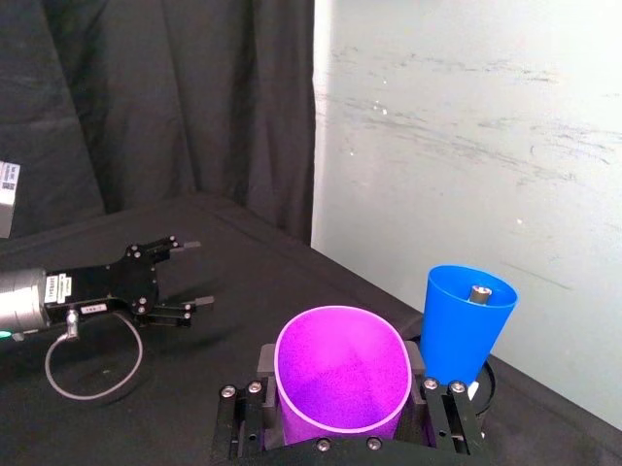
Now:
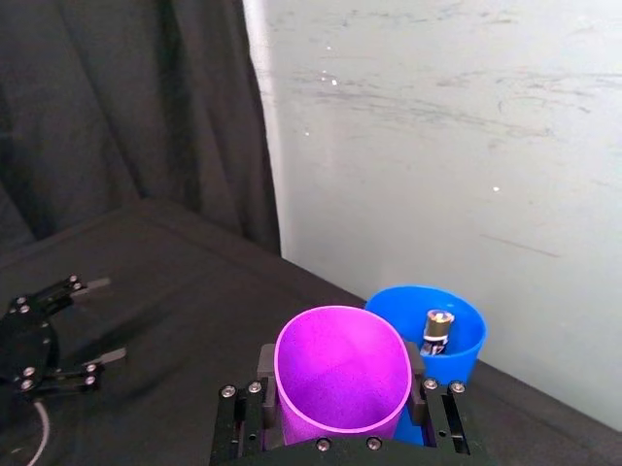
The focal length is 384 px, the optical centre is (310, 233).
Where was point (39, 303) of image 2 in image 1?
[148, 252]
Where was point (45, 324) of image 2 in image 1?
[153, 269]
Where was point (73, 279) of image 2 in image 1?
[172, 238]
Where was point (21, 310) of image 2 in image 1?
[135, 255]
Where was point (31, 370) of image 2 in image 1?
[144, 300]
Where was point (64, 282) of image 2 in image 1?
[164, 240]
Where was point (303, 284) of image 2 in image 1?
[344, 279]
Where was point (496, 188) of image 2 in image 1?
[519, 221]
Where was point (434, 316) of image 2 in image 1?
[477, 289]
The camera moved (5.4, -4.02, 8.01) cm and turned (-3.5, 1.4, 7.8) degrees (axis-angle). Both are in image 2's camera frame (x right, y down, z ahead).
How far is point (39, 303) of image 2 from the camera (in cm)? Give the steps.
Same point in image 1: (148, 252)
Lens distortion: small
Corrected for the turn = (148, 252) rotated by (3.5, -1.4, -7.8) degrees = (140, 251)
Disparity in x = 140 − 39 = 101 px
Pixels from centre = 140 − 310 = -170 px
Depth = (focal length × move right − pixels from centre × move ahead) / disparity = (384 × 5.4 − (-170) × 8.01) / 101 = (2073.6 − (-1361.7)) / 101 = 3435.3 / 101 = 34.0 cm
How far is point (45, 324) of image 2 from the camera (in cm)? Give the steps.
Same point in image 1: (153, 269)
Lens distortion: small
Corrected for the turn = (153, 269) rotated by (3.5, -1.4, -7.8) degrees = (148, 267)
Disparity in x = 148 − 45 = 103 px
Pixels from centre = 148 − 310 = -162 px
Depth = (focal length × move right − pixels from centre × move ahead) / disparity = (384 × 5.4 − (-162) × 8.01) / 103 = (2073.6 − (-1297.62)) / 103 = 3371.22 / 103 = 32.7 cm
